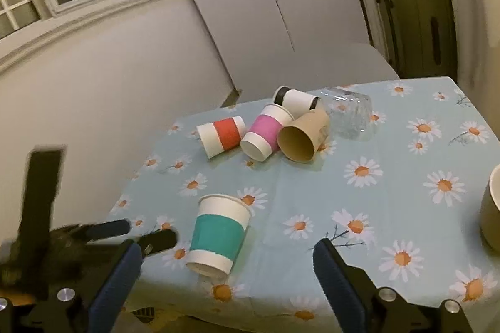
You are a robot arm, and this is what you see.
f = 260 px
To push the brown cup at pixel (298, 140) closer to the teal-banded cup at pixel (222, 220), which way in the camera image should the gripper shove it, right or left?
[A] right
[B] left
Answer:
B
Would pulling the teal-banded cup at pixel (222, 220) toward the brown cup at pixel (298, 140) mean dragging it to the right in the image?
[A] yes
[B] no
Answer:
A
